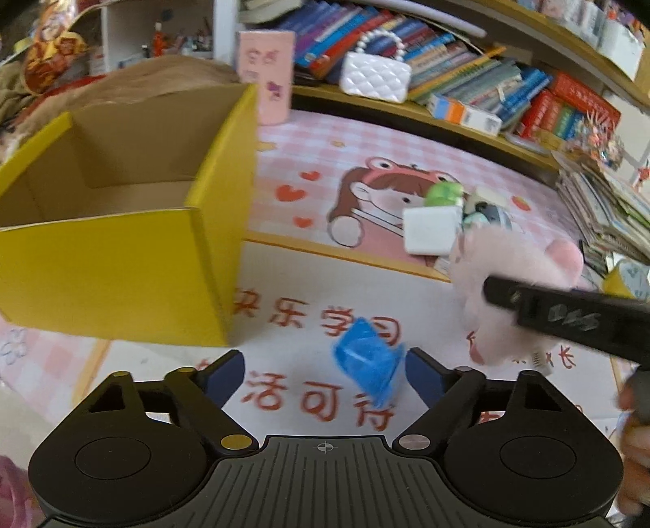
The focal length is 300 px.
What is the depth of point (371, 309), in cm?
23.6
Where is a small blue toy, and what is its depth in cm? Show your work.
Pixel: (362, 354)
Opposite edges: (341, 337), (395, 381)
Size in pixels = sqrt((395 - 341)^2 + (381 - 337)^2) = 70 px
Actual size: about 4.5 cm
Distance from the camera = focal length * actual size / size in pixels = 300 * 4.5 / 70 = 19.3 cm
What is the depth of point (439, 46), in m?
0.43
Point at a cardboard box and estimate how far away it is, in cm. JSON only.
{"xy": [125, 204], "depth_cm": 28.1}
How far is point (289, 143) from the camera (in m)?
0.40
